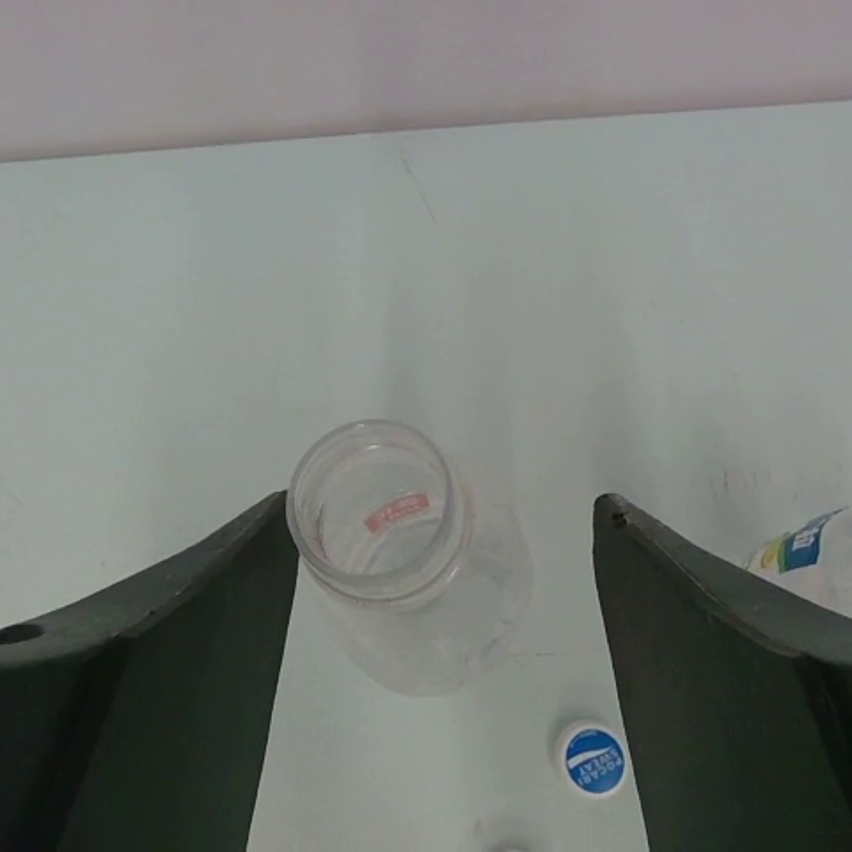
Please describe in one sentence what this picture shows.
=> Two dark gripper fingers extend over a pale surface towards a clear, open container, with a round white and blue Pocari Sweat cap nearby and part of another labelled, bottle-like object at the right edge.
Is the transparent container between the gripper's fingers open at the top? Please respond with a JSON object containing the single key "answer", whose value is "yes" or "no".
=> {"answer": "yes"}
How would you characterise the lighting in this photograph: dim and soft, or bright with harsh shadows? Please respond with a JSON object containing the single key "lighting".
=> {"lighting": "dim and soft"}
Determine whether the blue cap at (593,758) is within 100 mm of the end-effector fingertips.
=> no
